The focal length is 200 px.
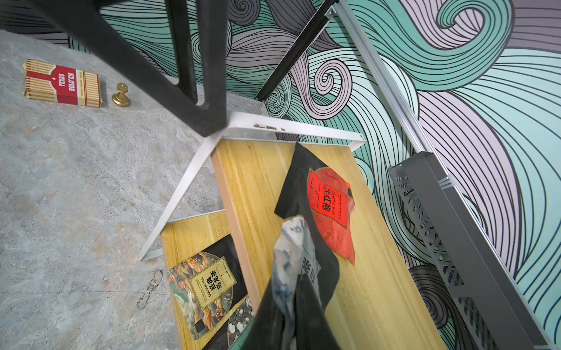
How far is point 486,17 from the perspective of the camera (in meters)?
0.378

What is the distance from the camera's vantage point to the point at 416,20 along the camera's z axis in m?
0.456

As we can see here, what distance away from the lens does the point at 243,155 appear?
0.145 metres

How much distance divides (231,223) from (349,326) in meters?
0.106

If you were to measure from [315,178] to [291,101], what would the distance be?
0.596 meters

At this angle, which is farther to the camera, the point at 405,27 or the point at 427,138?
the point at 405,27

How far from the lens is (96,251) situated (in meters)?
0.312

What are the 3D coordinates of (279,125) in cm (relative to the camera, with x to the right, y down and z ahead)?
(-0.5, -3.4, 15.3)

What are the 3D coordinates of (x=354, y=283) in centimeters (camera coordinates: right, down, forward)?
(5.5, 8.3, 15.7)

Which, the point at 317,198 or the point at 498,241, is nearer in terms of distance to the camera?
the point at 317,198

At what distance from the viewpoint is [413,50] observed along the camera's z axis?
46.3cm

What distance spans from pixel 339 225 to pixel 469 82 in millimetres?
447

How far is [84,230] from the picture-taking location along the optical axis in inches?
12.35

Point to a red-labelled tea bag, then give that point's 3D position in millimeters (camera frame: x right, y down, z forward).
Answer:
(329, 208), at (40, 30, 177)

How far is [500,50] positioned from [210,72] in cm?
54.2

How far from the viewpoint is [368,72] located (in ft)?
1.757

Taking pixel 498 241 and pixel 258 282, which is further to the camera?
pixel 498 241

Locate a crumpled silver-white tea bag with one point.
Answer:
(288,242)

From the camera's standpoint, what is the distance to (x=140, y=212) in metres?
0.369
